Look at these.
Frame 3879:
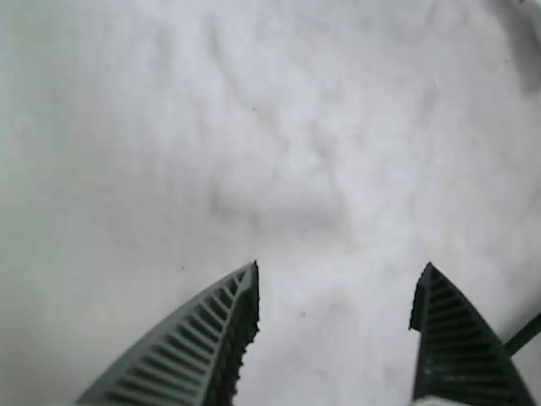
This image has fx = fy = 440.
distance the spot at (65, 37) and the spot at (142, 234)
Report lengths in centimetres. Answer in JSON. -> {"value_cm": 7.9}
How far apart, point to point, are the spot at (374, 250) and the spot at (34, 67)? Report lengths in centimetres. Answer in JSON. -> {"value_cm": 14.5}
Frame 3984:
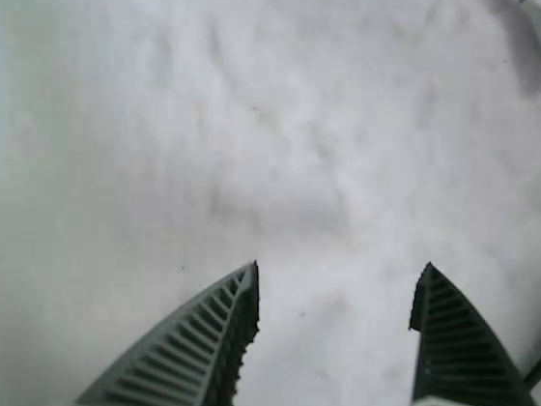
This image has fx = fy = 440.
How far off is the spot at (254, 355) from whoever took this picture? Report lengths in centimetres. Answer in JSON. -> {"value_cm": 16.4}
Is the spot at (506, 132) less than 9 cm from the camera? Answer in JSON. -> {"value": false}
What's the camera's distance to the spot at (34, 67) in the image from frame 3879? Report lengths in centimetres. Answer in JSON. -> {"value_cm": 16.9}
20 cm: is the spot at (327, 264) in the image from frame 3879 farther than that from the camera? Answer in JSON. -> {"value": false}
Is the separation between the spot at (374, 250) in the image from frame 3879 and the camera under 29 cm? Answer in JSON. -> {"value": true}
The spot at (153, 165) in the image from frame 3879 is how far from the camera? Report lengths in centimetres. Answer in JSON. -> {"value_cm": 16.4}
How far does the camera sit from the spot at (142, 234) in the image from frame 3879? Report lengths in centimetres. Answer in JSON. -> {"value_cm": 16.7}
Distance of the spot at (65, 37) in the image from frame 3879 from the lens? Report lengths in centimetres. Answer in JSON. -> {"value_cm": 16.6}
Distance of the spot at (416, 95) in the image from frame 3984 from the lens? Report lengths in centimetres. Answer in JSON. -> {"value_cm": 14.7}
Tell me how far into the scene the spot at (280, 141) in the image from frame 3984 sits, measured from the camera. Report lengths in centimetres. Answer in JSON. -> {"value_cm": 15.6}
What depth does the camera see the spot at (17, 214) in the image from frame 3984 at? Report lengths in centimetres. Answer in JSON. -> {"value_cm": 17.5}
